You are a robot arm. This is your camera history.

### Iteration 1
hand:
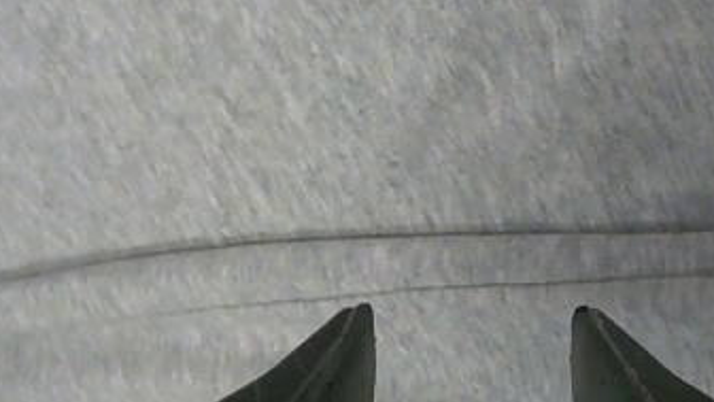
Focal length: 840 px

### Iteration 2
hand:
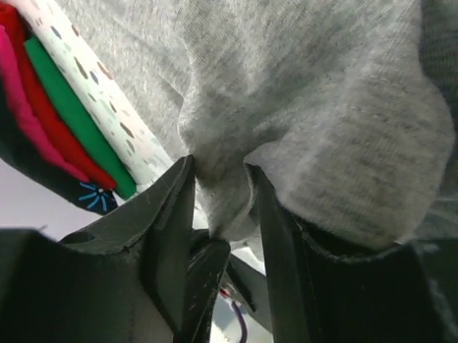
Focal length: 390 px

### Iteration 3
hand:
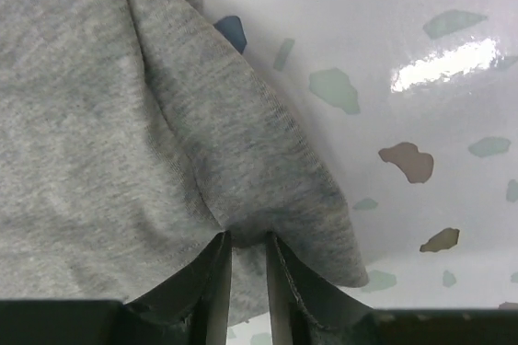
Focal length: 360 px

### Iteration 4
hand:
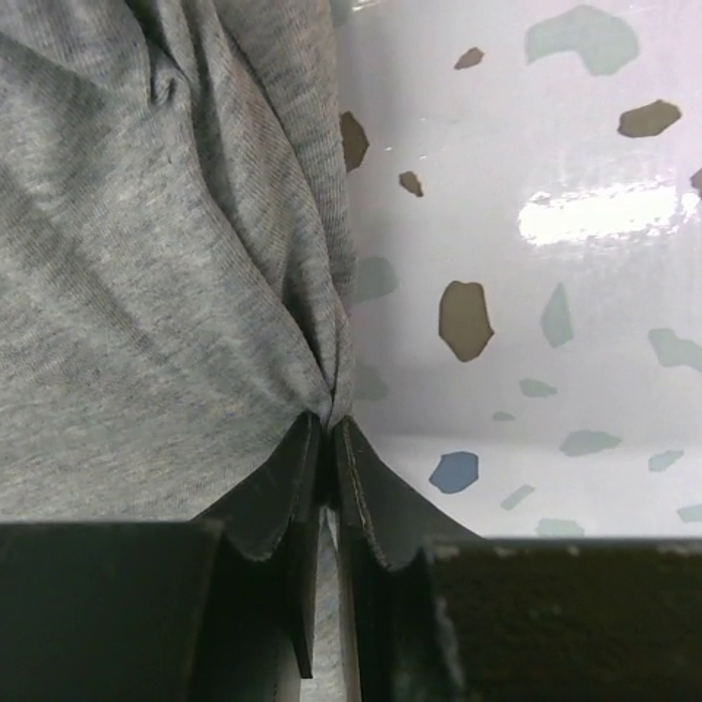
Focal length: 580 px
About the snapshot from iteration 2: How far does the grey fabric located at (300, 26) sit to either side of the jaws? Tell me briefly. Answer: Maybe 1.7 cm to the right.
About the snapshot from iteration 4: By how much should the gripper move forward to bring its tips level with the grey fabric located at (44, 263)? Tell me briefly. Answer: Something like 2.2 cm.
